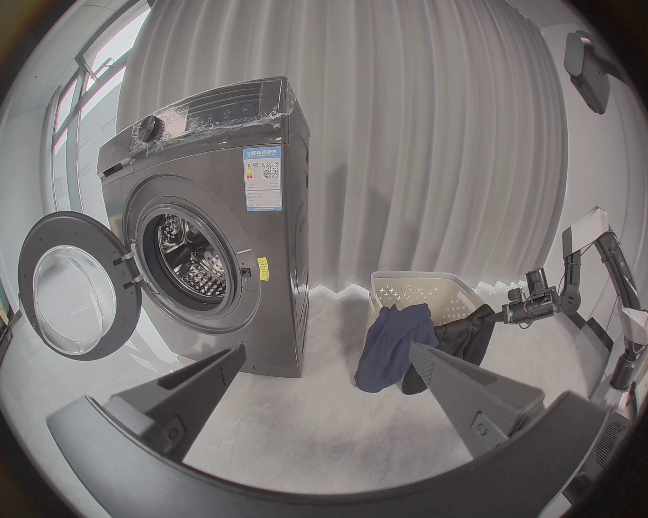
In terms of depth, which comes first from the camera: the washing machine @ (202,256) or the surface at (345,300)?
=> the washing machine @ (202,256)
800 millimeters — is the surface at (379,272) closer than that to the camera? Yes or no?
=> yes
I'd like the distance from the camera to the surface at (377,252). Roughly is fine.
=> 934 millimeters
